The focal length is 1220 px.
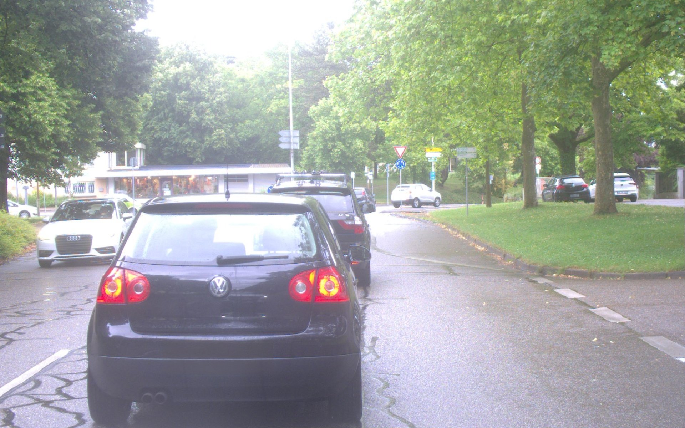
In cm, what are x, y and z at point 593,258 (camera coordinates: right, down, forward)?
(459, 88, 2217)

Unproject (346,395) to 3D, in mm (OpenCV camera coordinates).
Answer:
(39, 1087, 7220)

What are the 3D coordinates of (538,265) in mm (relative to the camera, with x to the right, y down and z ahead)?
(3718, 1050, 22943)

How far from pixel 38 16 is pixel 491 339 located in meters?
21.6

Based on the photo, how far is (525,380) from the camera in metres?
9.83

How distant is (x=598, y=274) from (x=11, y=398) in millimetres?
13468

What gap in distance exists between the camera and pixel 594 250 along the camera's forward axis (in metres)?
23.8

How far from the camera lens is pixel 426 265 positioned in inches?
944

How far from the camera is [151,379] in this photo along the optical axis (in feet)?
23.3

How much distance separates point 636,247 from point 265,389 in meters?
17.8

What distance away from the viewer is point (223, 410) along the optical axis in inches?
279

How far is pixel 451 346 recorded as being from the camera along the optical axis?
11791 millimetres

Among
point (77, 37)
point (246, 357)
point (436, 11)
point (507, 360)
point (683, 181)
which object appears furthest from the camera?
point (683, 181)

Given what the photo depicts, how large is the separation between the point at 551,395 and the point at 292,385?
273 centimetres

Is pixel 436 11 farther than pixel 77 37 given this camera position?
Yes

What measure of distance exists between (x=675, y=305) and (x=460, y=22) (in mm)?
25078

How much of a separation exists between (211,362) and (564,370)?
4218mm

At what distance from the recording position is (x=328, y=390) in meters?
7.16

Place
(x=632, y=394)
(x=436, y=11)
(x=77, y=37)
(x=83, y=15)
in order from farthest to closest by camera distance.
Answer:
(x=436, y=11) → (x=77, y=37) → (x=83, y=15) → (x=632, y=394)

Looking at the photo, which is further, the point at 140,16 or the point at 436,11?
the point at 436,11

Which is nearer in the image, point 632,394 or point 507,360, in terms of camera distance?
point 632,394

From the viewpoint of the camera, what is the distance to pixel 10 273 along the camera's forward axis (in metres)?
23.9

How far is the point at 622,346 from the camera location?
1168 cm
